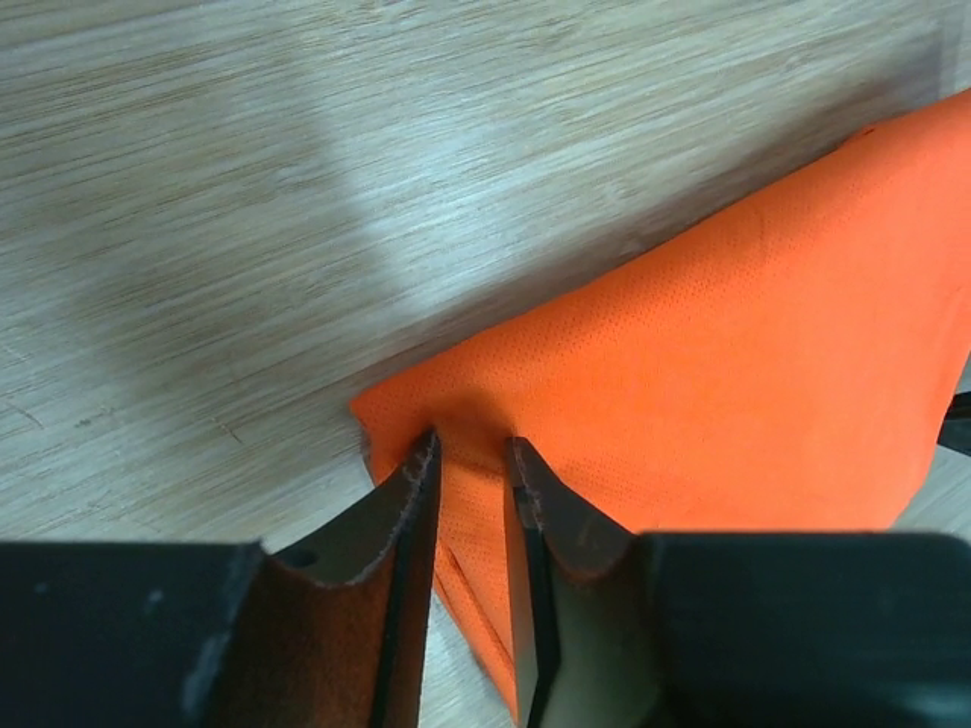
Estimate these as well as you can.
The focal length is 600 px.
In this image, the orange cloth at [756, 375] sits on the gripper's right.
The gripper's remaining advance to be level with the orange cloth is 4cm.
